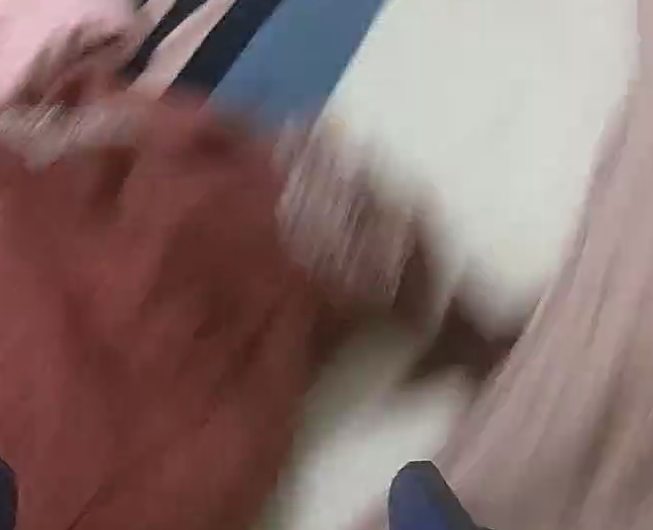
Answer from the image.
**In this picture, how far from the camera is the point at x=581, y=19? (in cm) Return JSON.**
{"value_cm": 23.0}

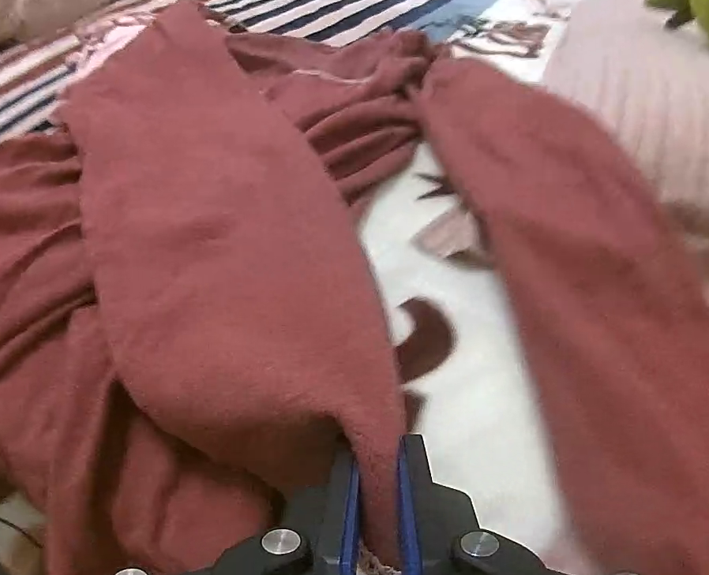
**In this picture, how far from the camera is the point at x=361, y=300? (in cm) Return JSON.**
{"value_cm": 15.7}

